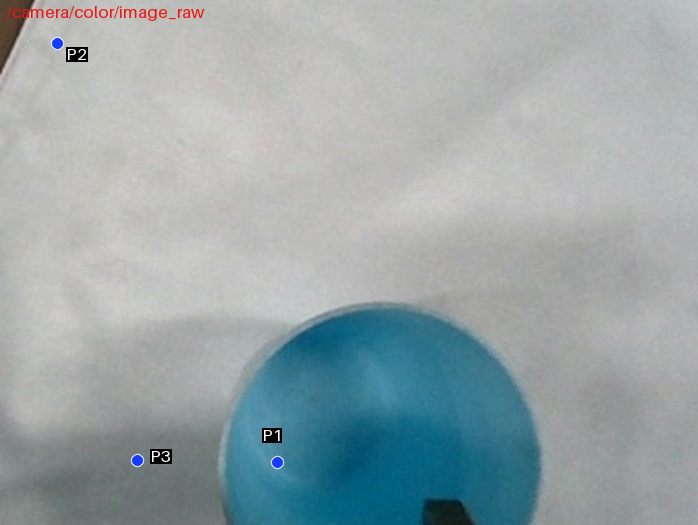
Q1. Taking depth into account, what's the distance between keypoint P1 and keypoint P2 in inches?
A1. 6

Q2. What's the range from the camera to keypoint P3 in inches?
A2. 10

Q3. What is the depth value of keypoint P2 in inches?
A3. 10

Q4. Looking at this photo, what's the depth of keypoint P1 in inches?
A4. 10

